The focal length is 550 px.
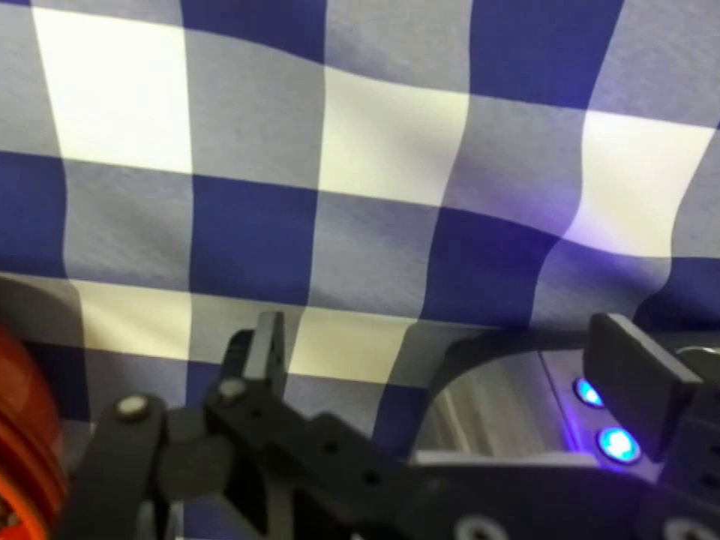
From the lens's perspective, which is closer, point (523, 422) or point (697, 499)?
point (697, 499)

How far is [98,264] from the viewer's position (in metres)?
0.186

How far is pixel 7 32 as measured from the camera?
14.3 cm

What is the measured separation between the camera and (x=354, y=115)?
0.158m

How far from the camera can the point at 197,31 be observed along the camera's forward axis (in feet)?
0.479

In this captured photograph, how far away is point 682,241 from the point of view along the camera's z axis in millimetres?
188

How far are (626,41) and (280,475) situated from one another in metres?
0.141

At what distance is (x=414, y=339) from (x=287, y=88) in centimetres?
10.3

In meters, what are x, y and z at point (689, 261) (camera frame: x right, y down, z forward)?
(0.111, -0.003, 0.192)

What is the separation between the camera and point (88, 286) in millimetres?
191

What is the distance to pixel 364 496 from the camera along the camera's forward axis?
80 millimetres

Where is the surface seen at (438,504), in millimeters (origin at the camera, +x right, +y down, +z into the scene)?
(11, 32, 76)

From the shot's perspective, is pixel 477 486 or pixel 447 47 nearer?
pixel 477 486

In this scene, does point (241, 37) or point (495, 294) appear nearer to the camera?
point (241, 37)

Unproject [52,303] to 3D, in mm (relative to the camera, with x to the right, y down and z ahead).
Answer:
(-112, 12, 194)

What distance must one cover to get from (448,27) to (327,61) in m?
0.033

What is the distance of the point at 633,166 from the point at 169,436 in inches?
5.95

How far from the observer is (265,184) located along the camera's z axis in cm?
17.0

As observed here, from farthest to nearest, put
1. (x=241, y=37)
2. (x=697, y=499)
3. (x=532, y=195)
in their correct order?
1. (x=532, y=195)
2. (x=241, y=37)
3. (x=697, y=499)

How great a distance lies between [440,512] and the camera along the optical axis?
74 millimetres

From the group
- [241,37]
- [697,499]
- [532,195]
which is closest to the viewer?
[697,499]

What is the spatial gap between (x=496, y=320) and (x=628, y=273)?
47 millimetres
